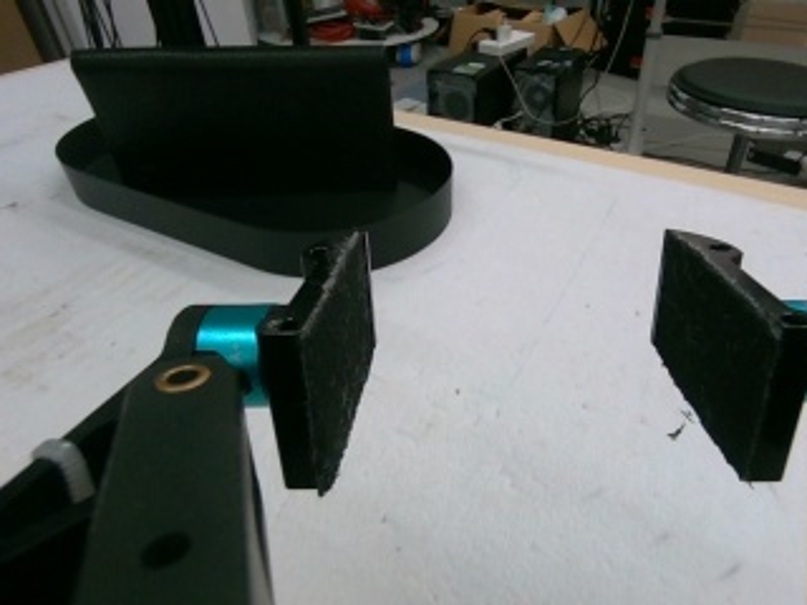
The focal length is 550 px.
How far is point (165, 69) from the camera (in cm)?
32.5
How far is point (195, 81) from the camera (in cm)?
33.1
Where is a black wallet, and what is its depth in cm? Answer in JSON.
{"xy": [253, 119], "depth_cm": 34.7}
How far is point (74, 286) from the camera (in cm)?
29.9
